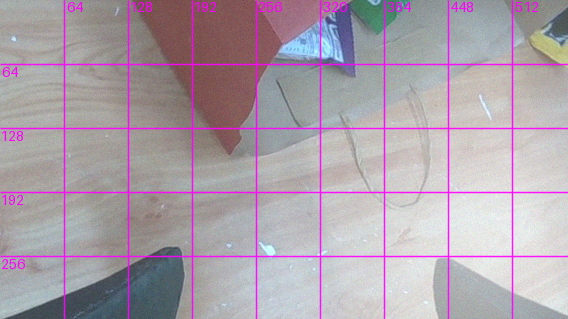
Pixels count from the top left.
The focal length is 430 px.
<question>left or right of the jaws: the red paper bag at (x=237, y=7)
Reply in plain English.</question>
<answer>To bring the tool in line with the red paper bag at (x=237, y=7), nudge it left.</answer>
